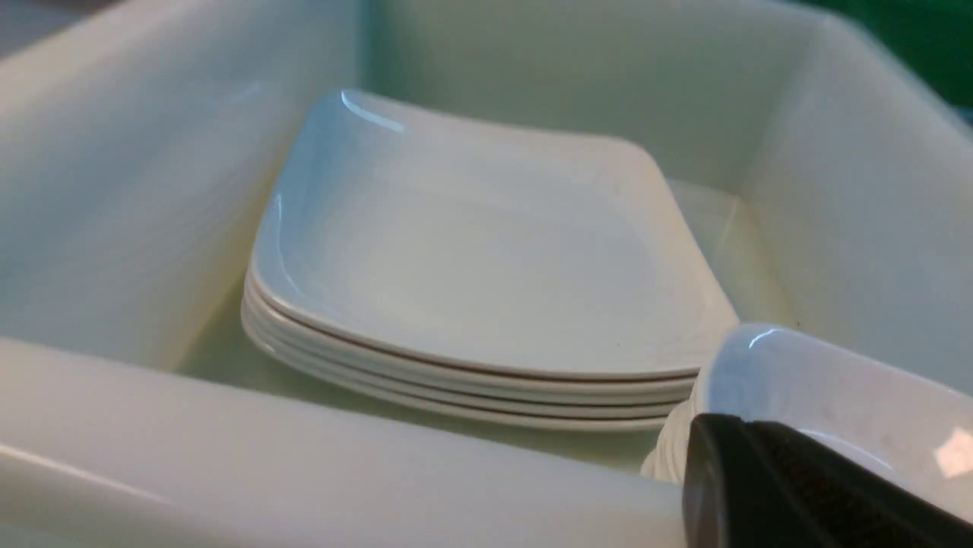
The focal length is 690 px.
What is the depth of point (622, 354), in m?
0.33
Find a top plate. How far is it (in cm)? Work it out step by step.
Pixel: (474, 244)
Edges: (269, 203), (718, 285)
Span in the image = sqrt((718 - 269)^2 + (285 - 203)^2) = 456 px
Real span: about 24.0 cm
Depth = focal length * real span / span in the image = 690 * 24.0 / 456 = 36.3 cm
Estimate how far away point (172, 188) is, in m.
0.30
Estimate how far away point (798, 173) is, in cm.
49.0
